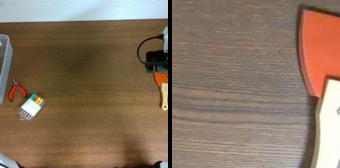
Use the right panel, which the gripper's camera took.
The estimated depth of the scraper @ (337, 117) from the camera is 0.32m.
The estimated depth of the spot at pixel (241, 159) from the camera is 0.34m.
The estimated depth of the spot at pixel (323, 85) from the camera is 0.33m.
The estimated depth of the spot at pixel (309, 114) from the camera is 0.34m.
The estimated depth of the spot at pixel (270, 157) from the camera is 0.34m.
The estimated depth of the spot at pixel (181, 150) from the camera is 0.33m.
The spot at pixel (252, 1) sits 0.33m from the camera.
